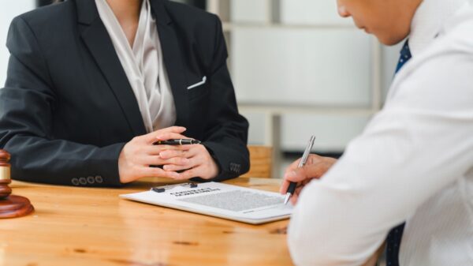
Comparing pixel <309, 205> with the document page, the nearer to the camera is pixel <309, 205>.
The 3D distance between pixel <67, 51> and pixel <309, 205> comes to 3ft.
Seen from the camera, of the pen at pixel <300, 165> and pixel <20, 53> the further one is pixel <20, 53>.
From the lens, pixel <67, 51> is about 7ft away.
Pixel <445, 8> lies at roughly 5ft from the camera.
